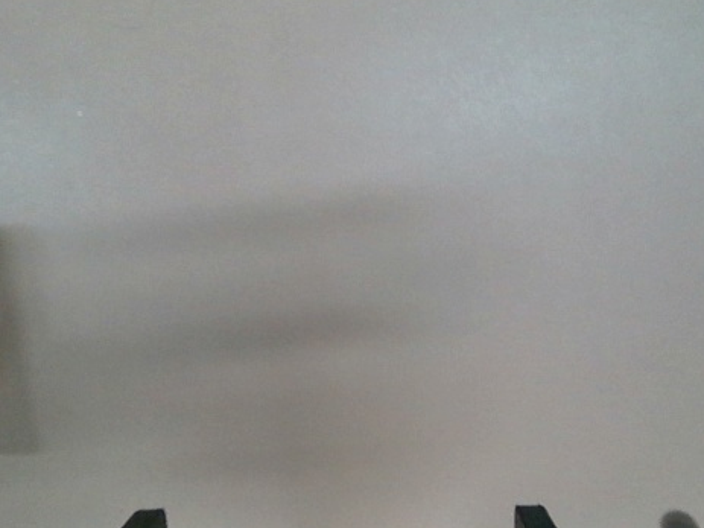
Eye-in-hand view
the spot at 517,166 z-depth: 0.546 m
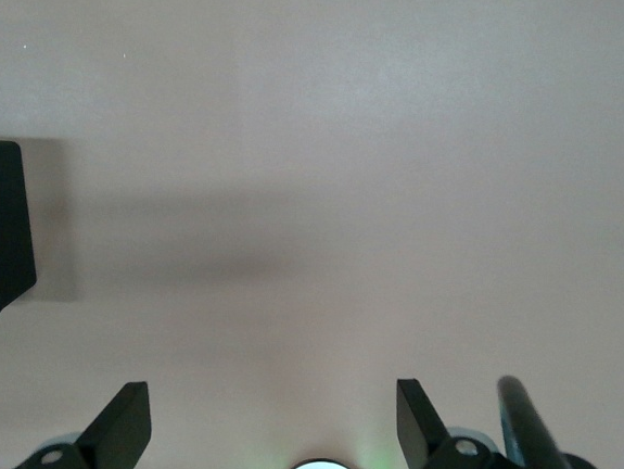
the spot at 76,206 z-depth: 0.614 m
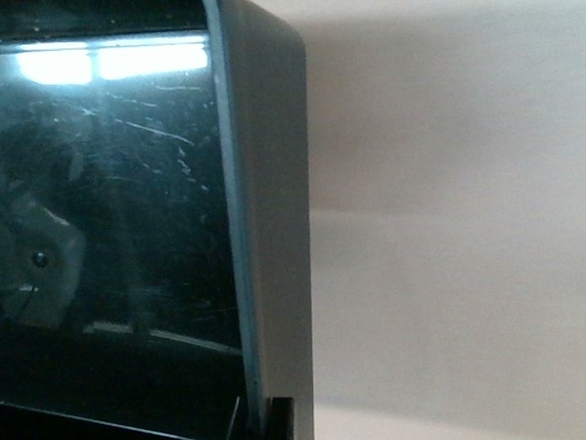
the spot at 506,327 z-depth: 0.290 m
